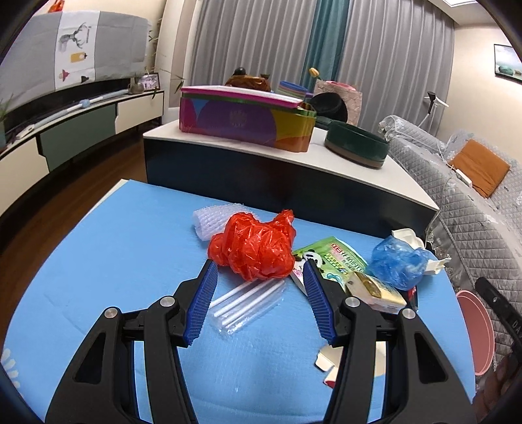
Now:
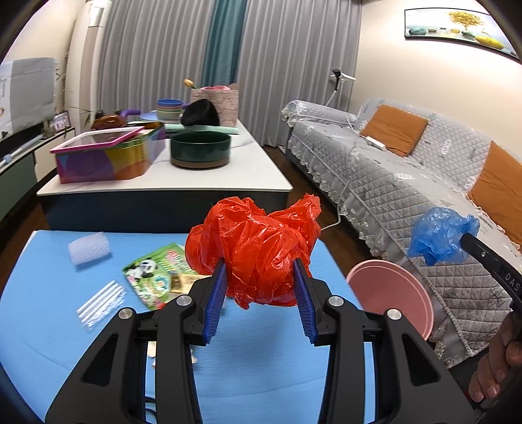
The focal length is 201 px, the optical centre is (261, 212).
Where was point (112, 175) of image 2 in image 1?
[270, 140]
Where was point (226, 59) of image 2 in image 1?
[329, 58]
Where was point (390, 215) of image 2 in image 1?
[472, 253]
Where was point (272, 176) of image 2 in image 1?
[419, 191]
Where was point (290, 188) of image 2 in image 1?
[438, 208]
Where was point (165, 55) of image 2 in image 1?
[266, 41]
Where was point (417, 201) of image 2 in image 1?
[499, 245]
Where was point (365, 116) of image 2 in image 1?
[453, 146]
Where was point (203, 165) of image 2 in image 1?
[365, 161]
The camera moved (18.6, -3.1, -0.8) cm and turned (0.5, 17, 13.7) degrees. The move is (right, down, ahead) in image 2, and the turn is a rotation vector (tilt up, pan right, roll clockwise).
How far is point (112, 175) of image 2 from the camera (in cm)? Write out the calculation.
Match in image 1: (270, 140)
Lens distortion: too large to triangulate
Depth by eye ≈ 30.8 cm
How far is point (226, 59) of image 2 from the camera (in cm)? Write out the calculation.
Match in image 1: (329, 58)
Lens distortion: too large to triangulate
Depth by eye ≈ 151.8 cm
